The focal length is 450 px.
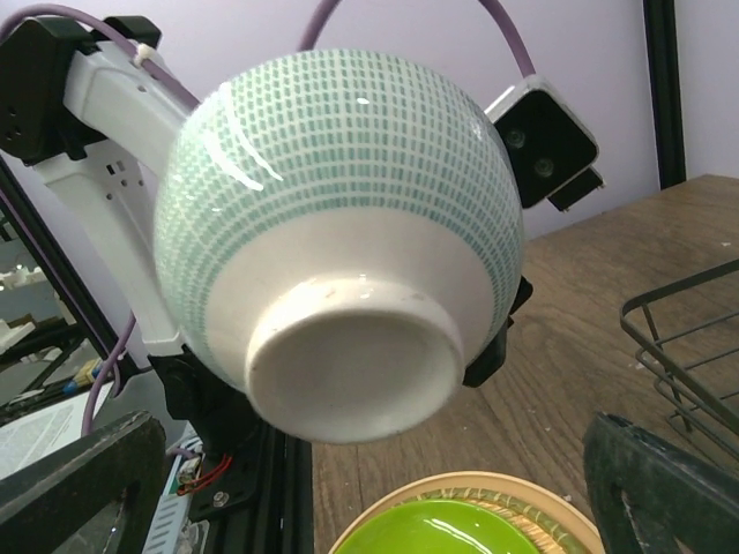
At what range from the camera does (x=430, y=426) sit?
0.438m

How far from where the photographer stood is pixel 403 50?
0.676 meters

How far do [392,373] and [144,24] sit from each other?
0.363 meters

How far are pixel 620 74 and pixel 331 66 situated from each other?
812mm

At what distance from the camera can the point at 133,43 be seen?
0.322 m

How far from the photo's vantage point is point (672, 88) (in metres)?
0.723

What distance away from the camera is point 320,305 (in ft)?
0.277

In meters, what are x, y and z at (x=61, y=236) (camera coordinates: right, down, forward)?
(-0.476, -0.064, 0.695)

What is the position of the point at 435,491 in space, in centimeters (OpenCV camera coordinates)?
(5.1, 15.9, 33.2)

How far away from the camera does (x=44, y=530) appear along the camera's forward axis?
6.3 cm

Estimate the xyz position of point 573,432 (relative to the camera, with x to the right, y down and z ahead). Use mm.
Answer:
(172, 130, 374)

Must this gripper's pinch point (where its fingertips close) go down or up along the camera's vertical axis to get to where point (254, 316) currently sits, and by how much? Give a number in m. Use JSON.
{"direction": "up", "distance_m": 0.026}

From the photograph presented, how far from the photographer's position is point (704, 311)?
0.449 meters

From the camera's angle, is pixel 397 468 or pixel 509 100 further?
pixel 397 468

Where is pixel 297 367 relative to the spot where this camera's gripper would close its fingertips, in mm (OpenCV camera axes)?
(-16, -15, 1)

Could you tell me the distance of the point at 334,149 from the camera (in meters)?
0.090

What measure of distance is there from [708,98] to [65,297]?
1.049 metres

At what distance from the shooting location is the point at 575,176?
0.193 meters

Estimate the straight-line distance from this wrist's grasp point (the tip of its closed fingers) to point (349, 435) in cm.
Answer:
1.7

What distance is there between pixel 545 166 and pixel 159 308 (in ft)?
1.167

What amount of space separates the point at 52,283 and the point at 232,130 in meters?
0.769

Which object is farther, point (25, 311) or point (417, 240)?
point (25, 311)

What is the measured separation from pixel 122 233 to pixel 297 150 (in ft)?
1.154

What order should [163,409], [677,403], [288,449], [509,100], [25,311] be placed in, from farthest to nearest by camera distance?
[25,311] > [163,409] > [288,449] > [677,403] > [509,100]

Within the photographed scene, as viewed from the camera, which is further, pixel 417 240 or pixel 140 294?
pixel 140 294

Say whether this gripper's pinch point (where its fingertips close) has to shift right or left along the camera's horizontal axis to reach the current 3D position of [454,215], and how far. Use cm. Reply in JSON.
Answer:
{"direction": "right", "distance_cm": 1.7}

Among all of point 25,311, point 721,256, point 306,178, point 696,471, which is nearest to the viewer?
point 696,471
